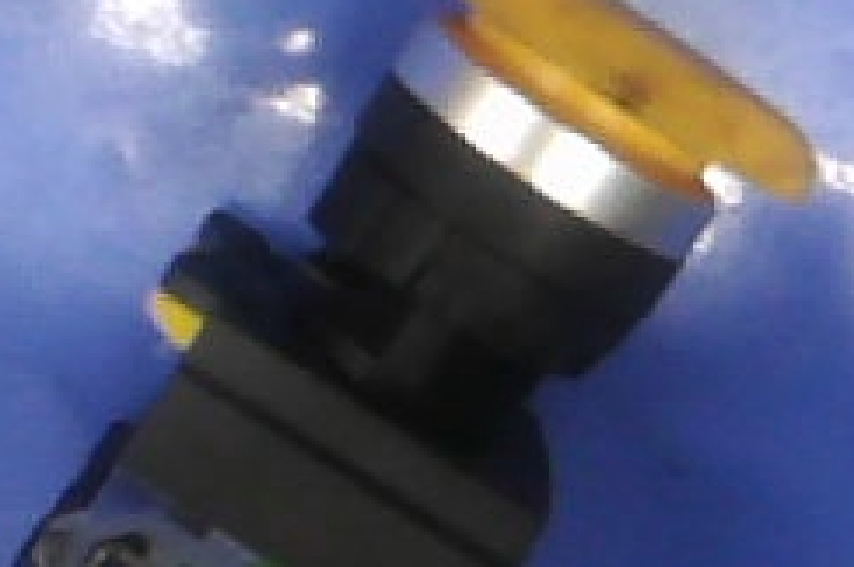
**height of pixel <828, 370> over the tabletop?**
~0.000 meters

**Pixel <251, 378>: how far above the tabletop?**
~0.035 meters

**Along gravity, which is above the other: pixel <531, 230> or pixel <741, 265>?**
pixel <531, 230>

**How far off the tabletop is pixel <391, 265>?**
~0.033 meters

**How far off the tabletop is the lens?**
~0.165 meters

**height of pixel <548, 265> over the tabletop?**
~0.036 meters

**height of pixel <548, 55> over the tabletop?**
~0.035 meters

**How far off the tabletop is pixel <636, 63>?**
~0.034 meters

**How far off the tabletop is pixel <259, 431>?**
~0.036 meters

